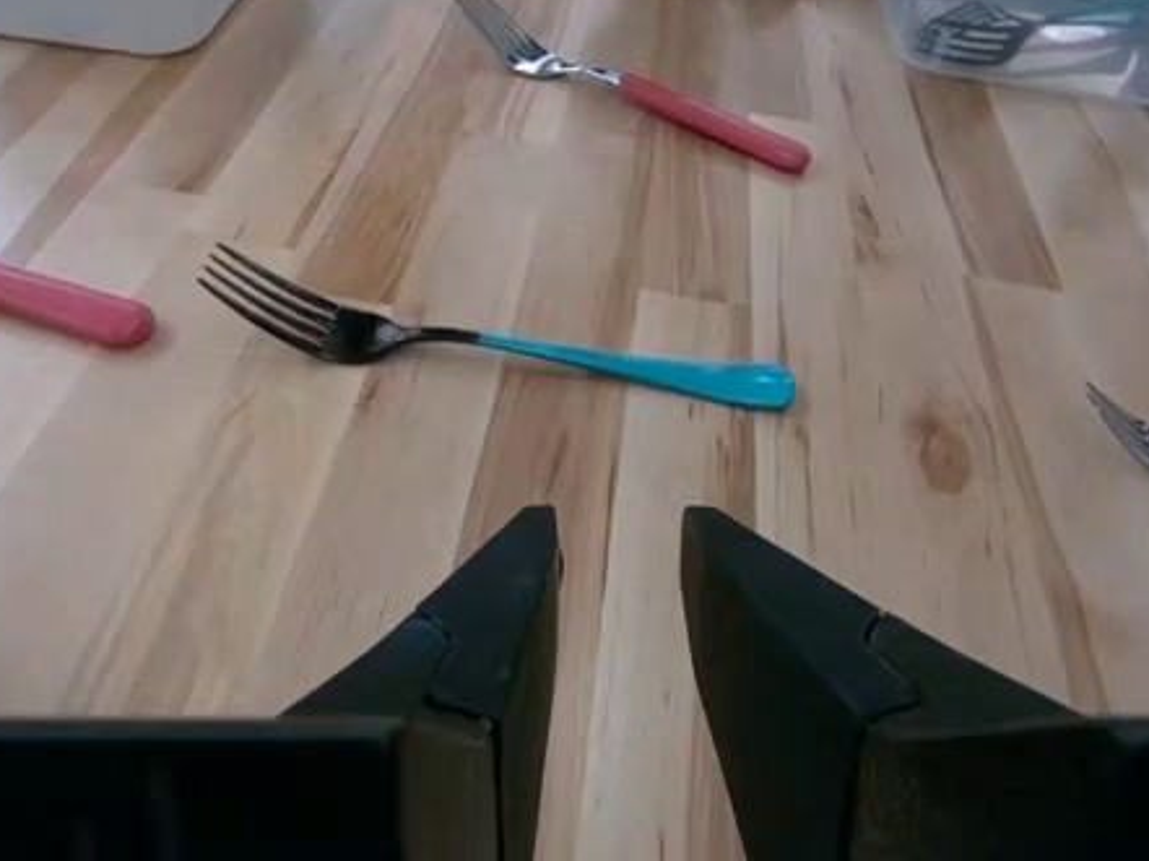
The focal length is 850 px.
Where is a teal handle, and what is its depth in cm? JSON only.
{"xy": [739, 383], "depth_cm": 28.9}
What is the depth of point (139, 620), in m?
0.22
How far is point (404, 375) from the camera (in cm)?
28.3
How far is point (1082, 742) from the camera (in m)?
0.04
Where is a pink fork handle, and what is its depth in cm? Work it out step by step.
Location: (768, 146)
Edge pixels: (619, 83), (806, 163)
Size in pixels = sqrt((806 - 619)^2 + (163 - 83)^2) = 203 px
True size ≈ 9.7 cm
Depth = focal length * true size / size in pixels = 850 * 9.7 / 203 = 40.6 cm
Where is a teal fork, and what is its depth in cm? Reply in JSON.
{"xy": [347, 336], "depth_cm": 28.6}
